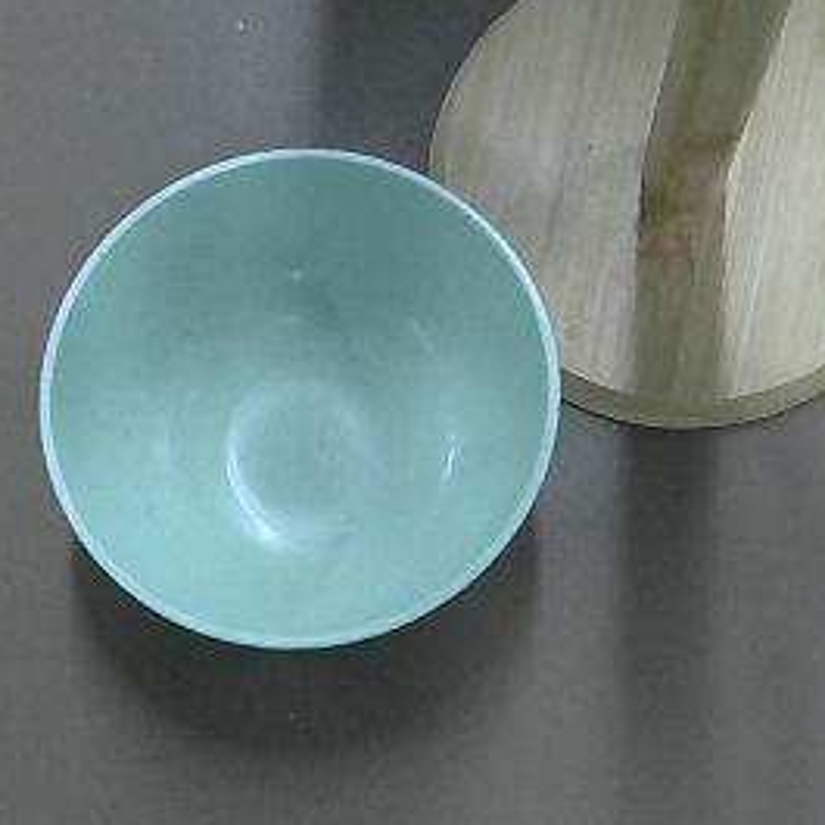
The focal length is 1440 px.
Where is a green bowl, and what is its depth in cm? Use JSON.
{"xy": [297, 381], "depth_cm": 41.8}
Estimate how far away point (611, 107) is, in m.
0.427
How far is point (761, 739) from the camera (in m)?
0.400
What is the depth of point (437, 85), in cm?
44.3
